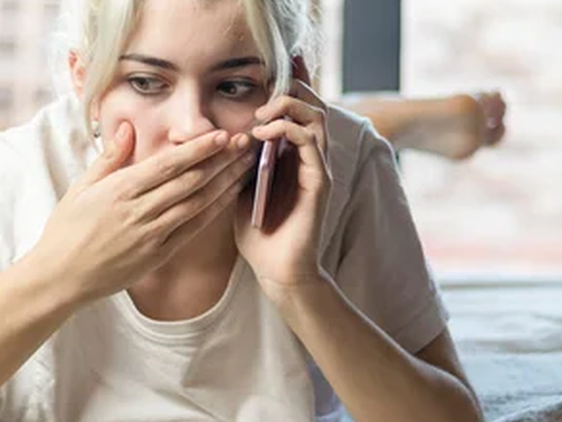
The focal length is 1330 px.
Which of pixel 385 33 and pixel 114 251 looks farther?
pixel 385 33

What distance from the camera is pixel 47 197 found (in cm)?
122

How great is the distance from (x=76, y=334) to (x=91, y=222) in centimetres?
22

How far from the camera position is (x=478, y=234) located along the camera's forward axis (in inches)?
218

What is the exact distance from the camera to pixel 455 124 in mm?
2024

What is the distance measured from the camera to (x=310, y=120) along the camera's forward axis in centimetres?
112

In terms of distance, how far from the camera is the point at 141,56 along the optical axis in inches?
44.1

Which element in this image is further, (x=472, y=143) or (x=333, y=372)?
(x=472, y=143)

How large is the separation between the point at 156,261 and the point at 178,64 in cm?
17

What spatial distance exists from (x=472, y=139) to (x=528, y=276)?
0.98ft

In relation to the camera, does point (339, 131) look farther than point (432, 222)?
No

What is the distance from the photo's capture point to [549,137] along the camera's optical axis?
18.1ft

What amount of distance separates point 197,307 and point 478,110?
0.90 meters

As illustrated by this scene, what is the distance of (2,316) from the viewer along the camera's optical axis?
1.08 meters

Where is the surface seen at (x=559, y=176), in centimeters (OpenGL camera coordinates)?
(115, 14, -553)

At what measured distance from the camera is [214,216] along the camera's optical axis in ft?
3.75

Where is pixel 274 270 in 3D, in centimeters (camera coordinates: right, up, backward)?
(-1, -5, -113)

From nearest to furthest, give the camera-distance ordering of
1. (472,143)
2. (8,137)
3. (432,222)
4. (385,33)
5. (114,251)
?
1. (114,251)
2. (8,137)
3. (472,143)
4. (385,33)
5. (432,222)

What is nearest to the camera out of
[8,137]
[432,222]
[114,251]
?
[114,251]

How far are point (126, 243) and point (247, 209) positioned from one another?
0.14m

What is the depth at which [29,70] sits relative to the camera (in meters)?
5.00

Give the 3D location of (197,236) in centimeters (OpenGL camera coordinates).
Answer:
(-8, -2, -126)

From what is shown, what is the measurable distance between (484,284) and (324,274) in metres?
1.04
